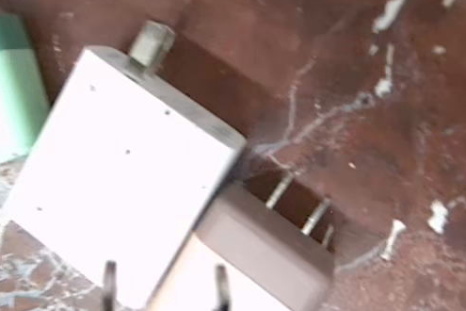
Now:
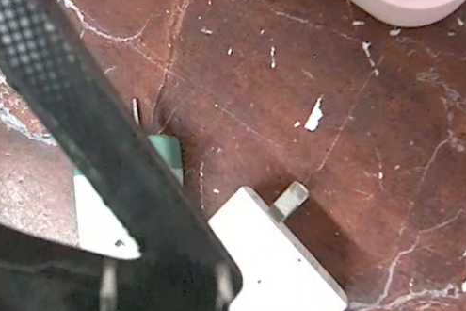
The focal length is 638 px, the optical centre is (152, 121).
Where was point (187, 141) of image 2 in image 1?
[31, 15]
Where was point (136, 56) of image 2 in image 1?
out of view
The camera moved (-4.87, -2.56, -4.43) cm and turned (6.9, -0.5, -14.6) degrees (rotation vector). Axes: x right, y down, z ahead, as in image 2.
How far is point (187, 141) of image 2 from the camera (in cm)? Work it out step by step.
Match in image 1: (31, 15)
Lens distortion: small, but non-square pixels can throw off triangulation
Depth ≈ 27.4 cm
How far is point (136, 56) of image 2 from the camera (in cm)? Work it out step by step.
Match in image 1: out of view, so can't triangulate
Depth ≈ 28.4 cm
